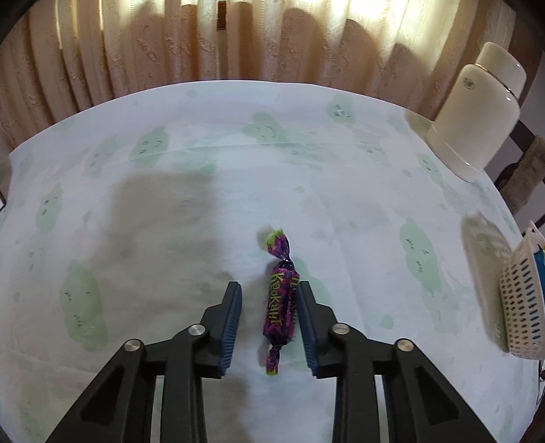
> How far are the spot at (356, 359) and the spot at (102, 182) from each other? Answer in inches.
~9.3 in
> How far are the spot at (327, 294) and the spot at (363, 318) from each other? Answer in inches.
~1.2 in
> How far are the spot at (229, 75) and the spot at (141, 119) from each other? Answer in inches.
~22.0 in
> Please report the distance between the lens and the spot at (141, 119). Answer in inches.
~8.2 in
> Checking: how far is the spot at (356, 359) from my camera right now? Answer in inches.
~2.3 in
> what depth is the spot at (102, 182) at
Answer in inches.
~6.4 in
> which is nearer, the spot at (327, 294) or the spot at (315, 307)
the spot at (315, 307)
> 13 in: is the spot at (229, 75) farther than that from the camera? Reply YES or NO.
YES
